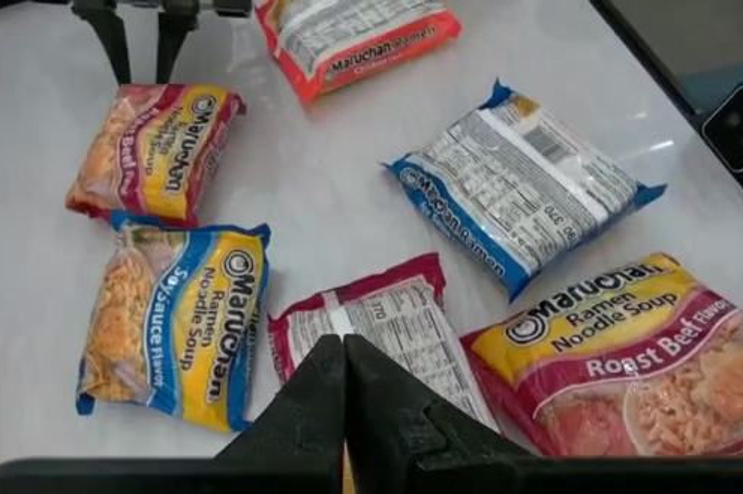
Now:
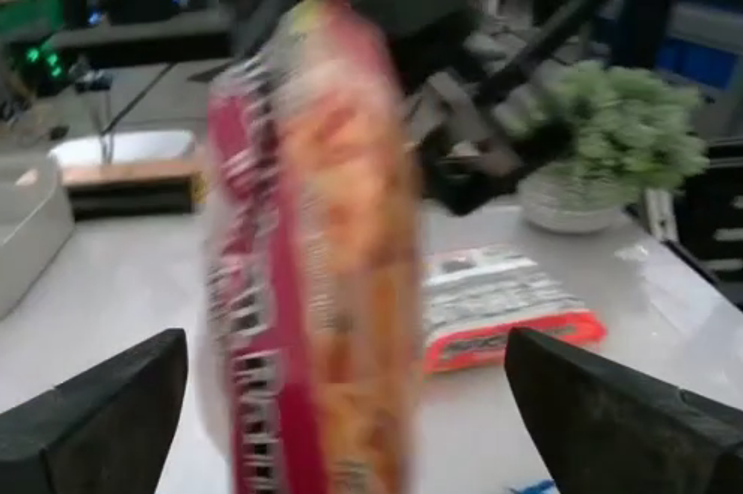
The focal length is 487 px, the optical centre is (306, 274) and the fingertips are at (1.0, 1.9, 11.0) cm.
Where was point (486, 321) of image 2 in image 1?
[360, 37]
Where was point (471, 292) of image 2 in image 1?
[347, 13]
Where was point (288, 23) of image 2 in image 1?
out of view
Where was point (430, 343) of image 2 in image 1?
[316, 66]
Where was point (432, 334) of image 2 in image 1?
[317, 59]
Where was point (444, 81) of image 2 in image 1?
out of view
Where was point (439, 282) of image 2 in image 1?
[319, 9]
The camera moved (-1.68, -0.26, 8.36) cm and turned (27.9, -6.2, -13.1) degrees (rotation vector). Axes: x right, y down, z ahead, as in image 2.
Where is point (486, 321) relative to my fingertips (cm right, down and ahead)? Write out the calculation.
Match in image 1: (360, 37)
Lens distortion: small
With the camera's turn undone = (360, 37) rotated by (-27.9, 6.2, 13.1) degrees = (430, 309)
Parallax in x = 430 − 486 = -56 px
Pixels from centre = 430 − 306 = 124 px
Depth = (focal length × move right − pixels from centre × move ahead) / parallax = (487 × (-1.68) − 124 × 8.36) / (-56) = (-818.16 − 1036.64) / (-56) = -1854.8 / (-56) = 33.1 cm
Right of the camera = (x − centre x) × depth / focal length = (486 − 306) × 33.1 / 487 = 12.2 cm
Down from the camera = (y − centre y) × depth / focal length = (321 − 274) × 33.1 / 487 = 3.2 cm
Offset = (right, down, depth) − fingertips = (12.2, 3.2, 33.1) − (1.0, 1.9, 11.0) = (11.2, 1.3, 22.1) cm
Between the fingers? no
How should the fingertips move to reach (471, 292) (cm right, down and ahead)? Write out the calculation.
Match in image 1: (347, 13)
Lens distortion: small
With the camera's turn undone = (347, 13) rotated by (-27.9, 6.2, 13.1) degrees = (421, 288)
Parallax in x = 421 − 471 = -50 px
Pixels from centre = 421 − 306 = 115 px
Depth = (focal length × move right − pixels from centre × move ahead) / parallax = (487 × (-1.68) − 115 × 8.36) / (-50) = (-818.16 − 961.4) / (-50) = -1779.56 / (-50) = 35.6 cm
Right of the camera = (x − centre x) × depth / focal length = (471 − 306) × 35.6 / 487 = 12.1 cm
Down from the camera = (y − centre y) × depth / focal length = (292 − 274) × 35.6 / 487 = 1.3 cm
Offset = (right, down, depth) − fingertips = (12.1, 1.3, 35.6) − (1.0, 1.9, 11.0) = (11.1, -0.6, 24.6) cm
Between the fingers? no
